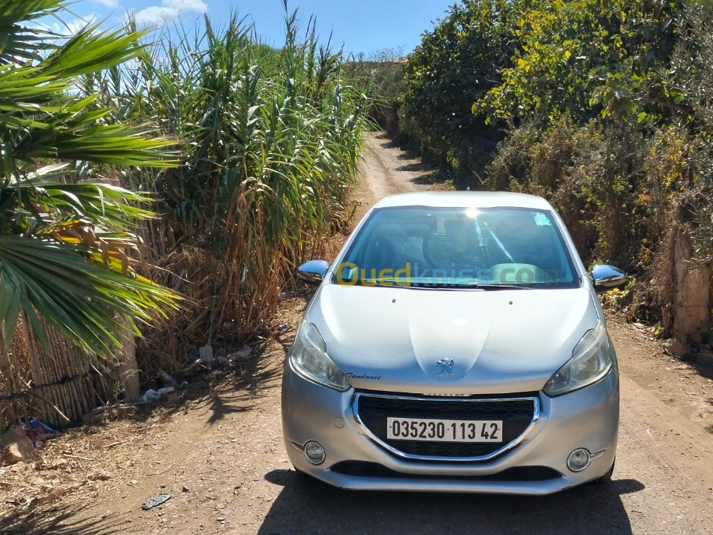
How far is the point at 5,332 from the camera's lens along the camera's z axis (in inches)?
146

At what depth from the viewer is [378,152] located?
1650 inches

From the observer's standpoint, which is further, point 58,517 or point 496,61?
point 496,61

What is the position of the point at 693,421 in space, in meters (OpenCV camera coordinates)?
(2.62, 1.20, 6.21)

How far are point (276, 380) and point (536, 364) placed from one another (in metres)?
3.67

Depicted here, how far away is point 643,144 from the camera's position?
34.9ft

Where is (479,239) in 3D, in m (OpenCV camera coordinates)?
(0.79, -0.18, 5.28)

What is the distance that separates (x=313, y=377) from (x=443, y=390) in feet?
2.29

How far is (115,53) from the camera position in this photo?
4447 mm

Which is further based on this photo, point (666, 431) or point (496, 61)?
point (496, 61)

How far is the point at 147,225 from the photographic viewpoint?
7.23 metres

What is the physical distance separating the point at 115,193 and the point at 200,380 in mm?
2901

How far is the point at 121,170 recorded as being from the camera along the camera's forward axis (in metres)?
7.12

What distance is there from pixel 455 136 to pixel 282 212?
2146 cm

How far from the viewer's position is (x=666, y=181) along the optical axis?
356 inches

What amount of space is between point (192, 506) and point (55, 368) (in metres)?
2.22

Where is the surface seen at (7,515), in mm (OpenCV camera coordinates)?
(-1920, 1381, 4833)

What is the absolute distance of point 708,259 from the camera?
771 cm

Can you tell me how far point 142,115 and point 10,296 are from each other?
4.14m

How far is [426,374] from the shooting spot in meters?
3.99

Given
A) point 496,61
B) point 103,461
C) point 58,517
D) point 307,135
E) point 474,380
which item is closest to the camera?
point 474,380

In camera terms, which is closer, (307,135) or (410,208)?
(410,208)

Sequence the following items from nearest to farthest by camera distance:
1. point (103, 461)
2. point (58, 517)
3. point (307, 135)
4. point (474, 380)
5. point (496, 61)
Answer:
point (474, 380)
point (58, 517)
point (103, 461)
point (307, 135)
point (496, 61)
